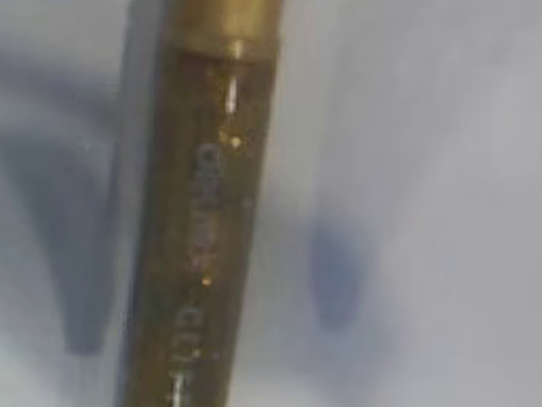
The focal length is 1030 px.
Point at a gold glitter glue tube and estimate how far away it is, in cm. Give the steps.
Location: (216, 79)
Edges: (140, 249), (244, 263)
Size in pixels = √((244 - 140)² + (263 - 249)²) = 105 px
Actual size ≈ 1.3 cm
Distance from the camera = focal length · actual size / size in pixels = 1030 · 1.3 / 105 = 12.8 cm
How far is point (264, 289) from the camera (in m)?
0.140
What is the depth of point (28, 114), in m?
0.130
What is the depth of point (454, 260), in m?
0.141
